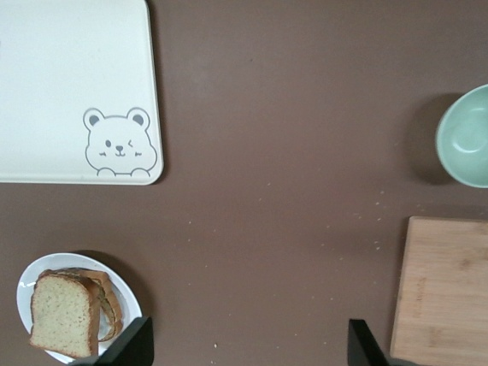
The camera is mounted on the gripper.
The distance between the lens and the plate seen at (54, 261) is 54 cm.
The true width of the bread slice seen at (65, 307) is 11 cm.
The distance of the bread slice seen at (65, 307) from the plate seen at (54, 261) is about 8 cm.
